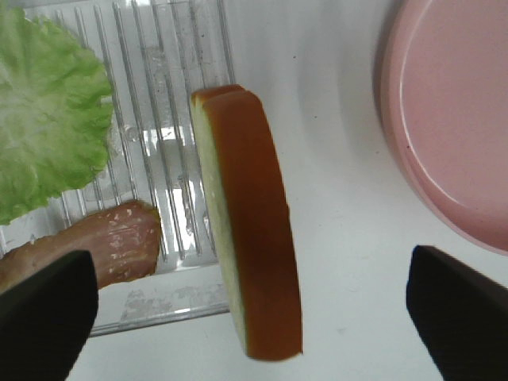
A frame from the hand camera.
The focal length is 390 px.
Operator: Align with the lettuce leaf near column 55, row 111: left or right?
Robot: left
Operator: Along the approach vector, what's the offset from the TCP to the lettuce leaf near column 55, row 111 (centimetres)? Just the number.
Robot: 12.3
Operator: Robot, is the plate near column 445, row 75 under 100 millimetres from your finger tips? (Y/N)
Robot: N.
